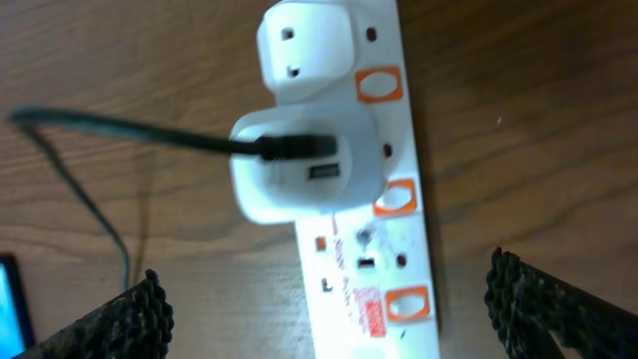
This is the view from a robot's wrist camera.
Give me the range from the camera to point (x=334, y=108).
13.3 cm, roughly.
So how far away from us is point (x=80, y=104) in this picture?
Maybe 24.2 cm.
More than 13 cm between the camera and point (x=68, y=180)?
Yes.
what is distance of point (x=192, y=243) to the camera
22.5 cm or so.
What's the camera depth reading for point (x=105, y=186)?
It's roughly 24.3 cm from the lens.
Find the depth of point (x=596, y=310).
Estimated at 6.2 cm.
